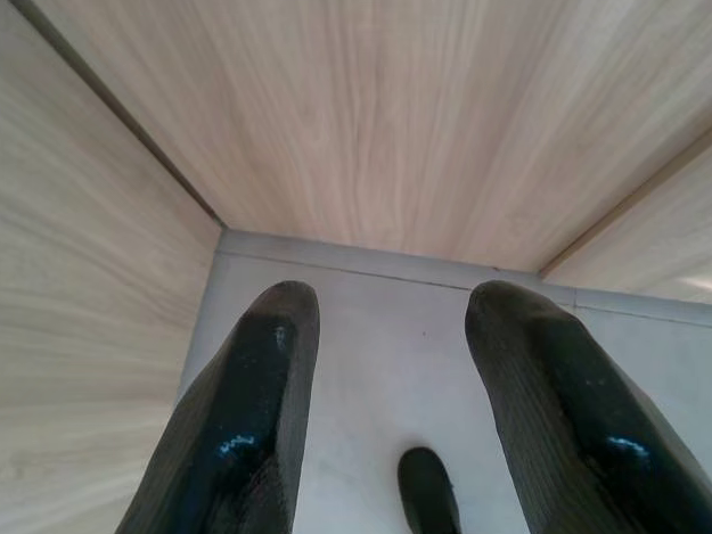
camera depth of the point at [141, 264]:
0.544 m
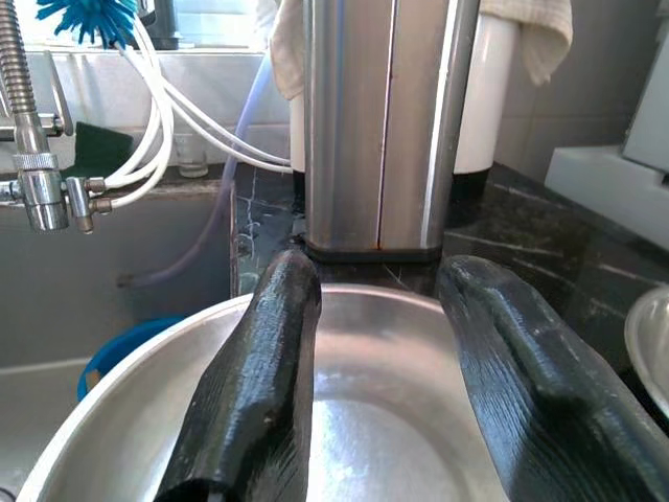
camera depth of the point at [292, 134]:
0.404 m
